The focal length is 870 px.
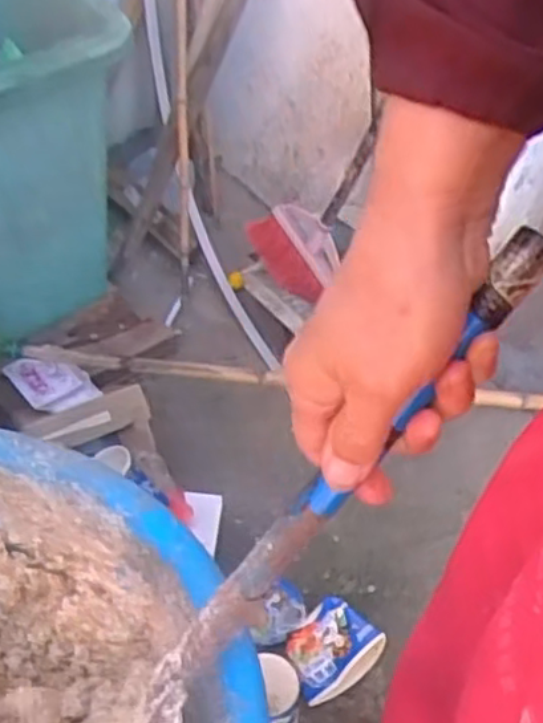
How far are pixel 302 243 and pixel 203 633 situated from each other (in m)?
1.222

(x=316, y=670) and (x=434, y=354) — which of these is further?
(x=316, y=670)

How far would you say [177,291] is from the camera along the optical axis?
174.9cm

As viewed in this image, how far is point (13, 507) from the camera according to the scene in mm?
507

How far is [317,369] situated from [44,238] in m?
1.157

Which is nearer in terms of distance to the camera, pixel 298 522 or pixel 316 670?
pixel 298 522

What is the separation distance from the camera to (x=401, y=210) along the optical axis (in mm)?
326

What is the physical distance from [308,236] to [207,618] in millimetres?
1224

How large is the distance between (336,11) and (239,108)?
27.9 centimetres

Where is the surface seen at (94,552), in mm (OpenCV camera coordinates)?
(-103, 112, 503)

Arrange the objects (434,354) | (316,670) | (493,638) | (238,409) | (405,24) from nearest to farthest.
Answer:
1. (405,24)
2. (434,354)
3. (493,638)
4. (316,670)
5. (238,409)

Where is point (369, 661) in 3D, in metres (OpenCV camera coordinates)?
(0.142, 0.434, 1.215)

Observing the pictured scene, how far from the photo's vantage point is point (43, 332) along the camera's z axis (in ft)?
5.065

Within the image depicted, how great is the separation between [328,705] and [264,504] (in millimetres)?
358

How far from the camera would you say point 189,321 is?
1648mm

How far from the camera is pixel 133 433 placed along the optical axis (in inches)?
54.65

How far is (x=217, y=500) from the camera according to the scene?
4.485 ft

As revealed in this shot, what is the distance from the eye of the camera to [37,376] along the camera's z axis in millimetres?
1390

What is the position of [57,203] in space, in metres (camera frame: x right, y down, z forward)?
(-0.327, -0.238, 1.383)

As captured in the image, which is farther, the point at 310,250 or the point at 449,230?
the point at 310,250

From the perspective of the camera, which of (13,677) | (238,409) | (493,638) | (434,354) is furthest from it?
(238,409)

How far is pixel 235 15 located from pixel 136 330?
558 millimetres

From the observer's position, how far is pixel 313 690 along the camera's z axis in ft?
3.974
